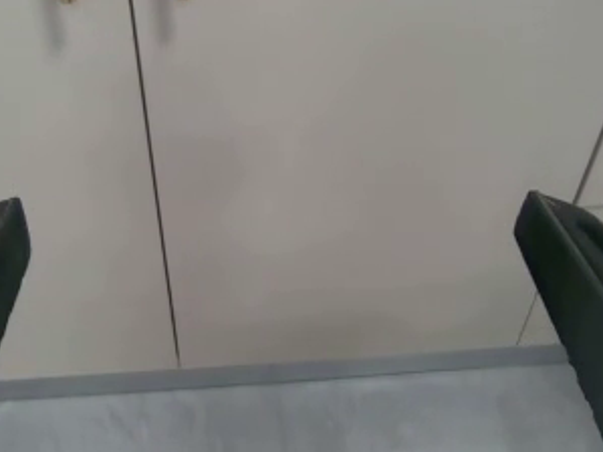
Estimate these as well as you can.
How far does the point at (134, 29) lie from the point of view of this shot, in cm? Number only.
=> 50.1
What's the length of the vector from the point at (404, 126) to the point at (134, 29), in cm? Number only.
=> 24.6
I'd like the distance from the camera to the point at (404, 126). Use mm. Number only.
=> 598
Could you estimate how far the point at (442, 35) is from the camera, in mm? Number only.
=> 544
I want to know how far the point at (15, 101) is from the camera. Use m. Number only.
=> 0.525
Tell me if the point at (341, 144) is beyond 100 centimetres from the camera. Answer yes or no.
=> No.
